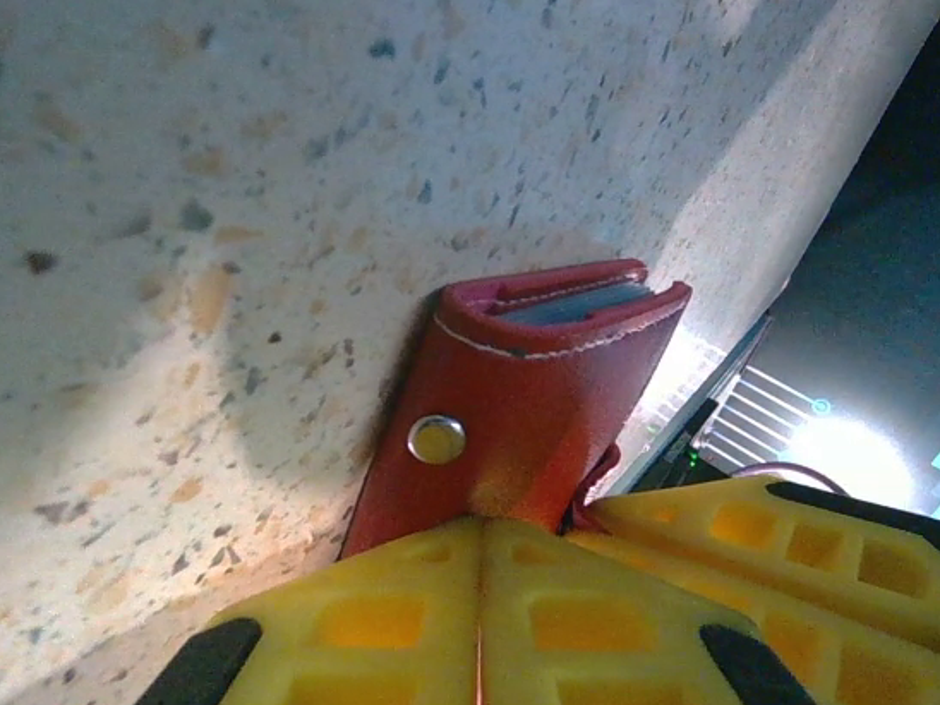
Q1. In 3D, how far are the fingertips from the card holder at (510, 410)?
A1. 0.025 meters.

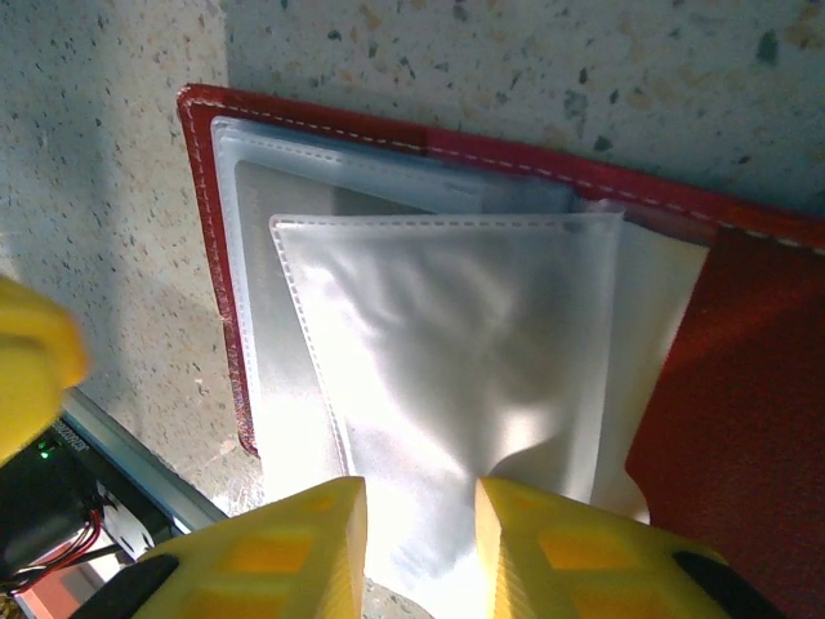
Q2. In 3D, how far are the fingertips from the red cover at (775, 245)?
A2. 0.068 meters.

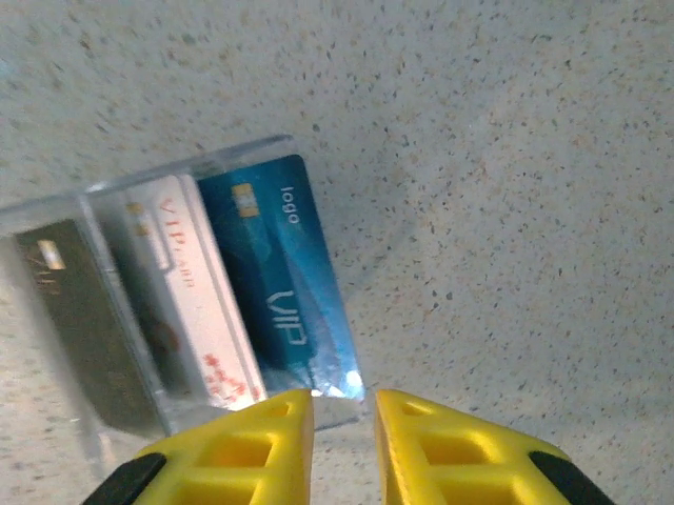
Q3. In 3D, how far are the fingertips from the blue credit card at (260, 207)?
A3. 0.071 meters.

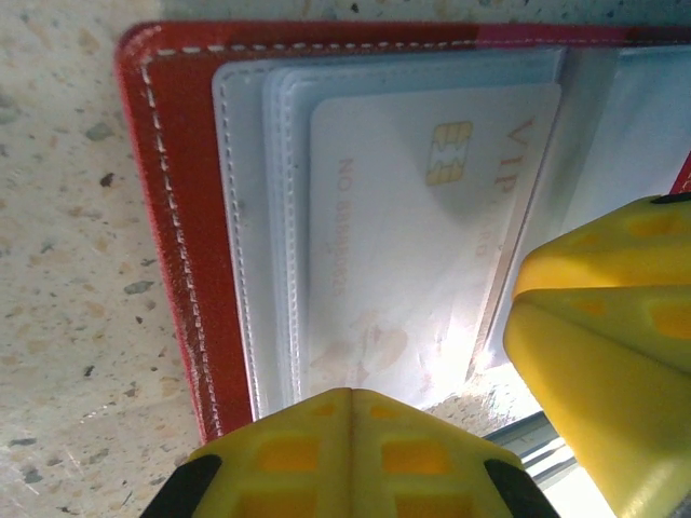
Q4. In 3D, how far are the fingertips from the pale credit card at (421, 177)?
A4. 0.053 meters.

